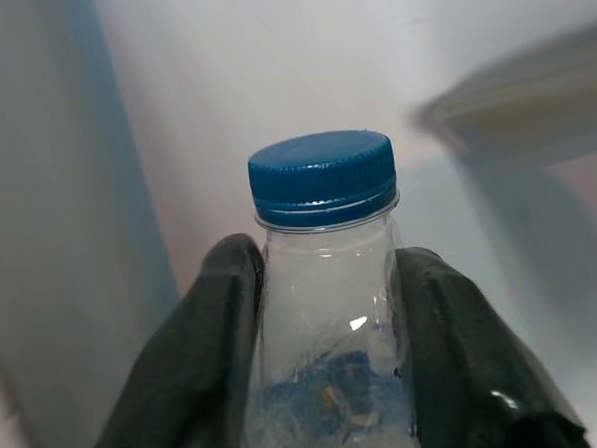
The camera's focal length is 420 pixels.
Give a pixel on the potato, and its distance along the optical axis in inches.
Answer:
not found
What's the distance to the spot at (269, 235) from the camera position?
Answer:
3.6 inches
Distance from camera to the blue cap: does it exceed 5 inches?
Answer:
no
